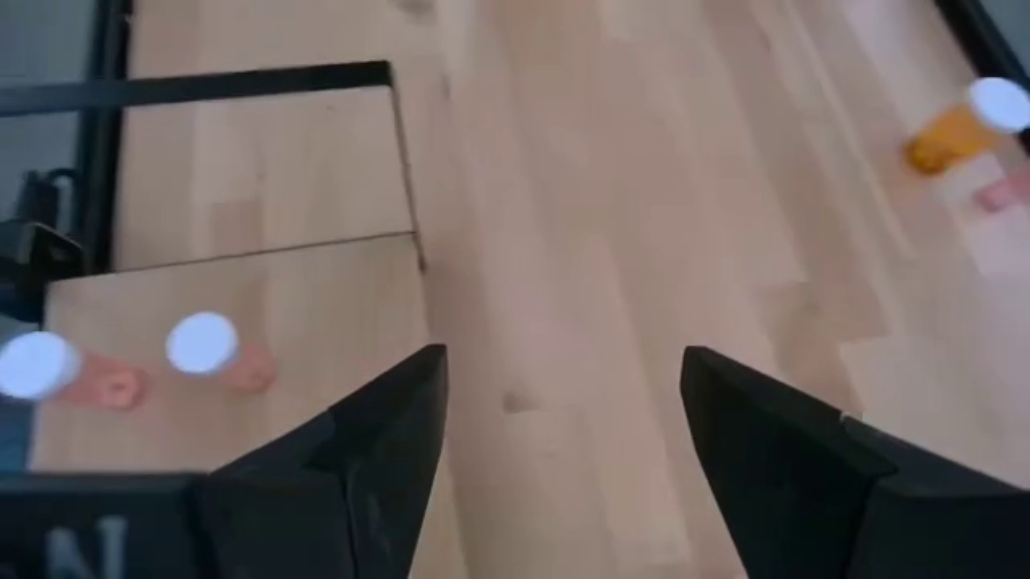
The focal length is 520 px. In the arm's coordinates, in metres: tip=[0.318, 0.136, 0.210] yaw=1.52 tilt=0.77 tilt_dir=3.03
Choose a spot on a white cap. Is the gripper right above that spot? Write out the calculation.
White cap: at (41, 361)
Spot straight below the gripper: (513, 466)
Gap right in the image ~ -0.196 m
Gap up in the image ~ 0.029 m
Image right, in the arm's axes = (cos(yaw), sin(yaw)) = (cos(1.52), sin(1.52)) = (0.051, 0.999)
Image up, in the arm's axes = (-sin(yaw), cos(yaw)) = (-0.999, 0.051)
Move = gap right * image right + gap up * image up = -0.196 * (0.051, 0.999) + 0.029 * (-0.999, 0.051) = (-0.039, -0.194) m
New position = tip + move = (0.318, 0.136) + (-0.039, -0.194) = (0.279, -0.058) m
Length of the move = sqrt((-0.039)**2 + (-0.194)**2) = 0.198 m
Lined up (within 0.02 m)? 0.198 >= 0.02, so no
